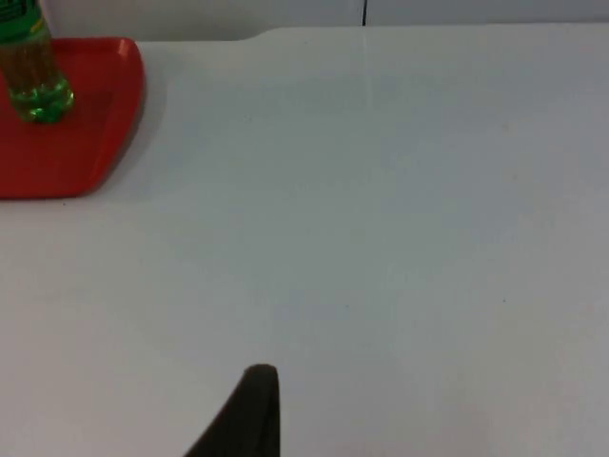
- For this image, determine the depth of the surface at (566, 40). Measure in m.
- The camera is 0.707 meters from the surface at (566, 40).
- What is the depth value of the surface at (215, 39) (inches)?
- The surface at (215, 39) sits about 29.2 inches away.
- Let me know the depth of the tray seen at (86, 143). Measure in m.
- Looks like 0.586 meters.
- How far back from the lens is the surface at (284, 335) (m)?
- The surface at (284, 335) sits about 0.446 meters away.
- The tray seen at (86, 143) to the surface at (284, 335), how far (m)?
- Straight line: 0.301 meters.
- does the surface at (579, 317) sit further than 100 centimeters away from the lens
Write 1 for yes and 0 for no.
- 0
